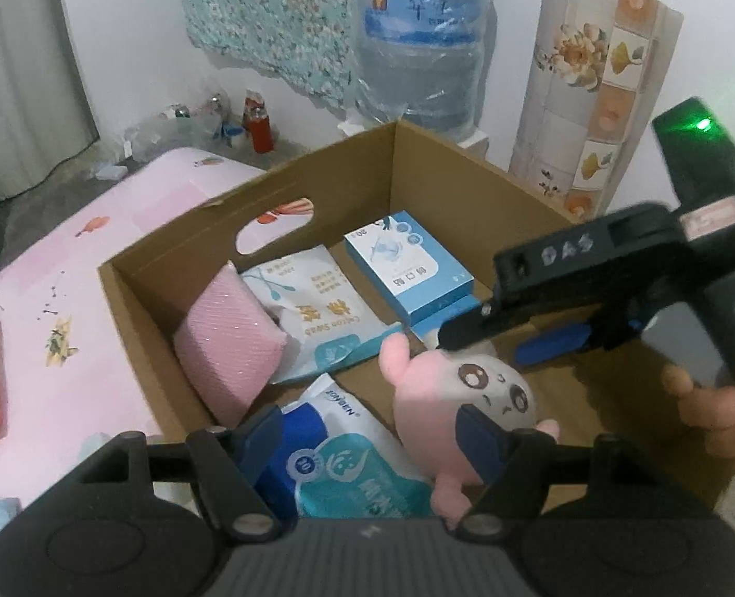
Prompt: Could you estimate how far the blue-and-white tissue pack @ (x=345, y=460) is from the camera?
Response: Roughly 21.0 cm.

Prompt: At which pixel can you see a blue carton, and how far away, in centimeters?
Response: (x=407, y=273), 33.2 cm

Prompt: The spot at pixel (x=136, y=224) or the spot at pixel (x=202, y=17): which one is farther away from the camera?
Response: The spot at pixel (x=202, y=17) sits farther back.

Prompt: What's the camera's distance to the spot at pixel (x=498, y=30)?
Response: About 62.1 cm from the camera.

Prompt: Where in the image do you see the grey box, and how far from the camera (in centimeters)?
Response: I'd need a view that shows the grey box, and this one doesn't.

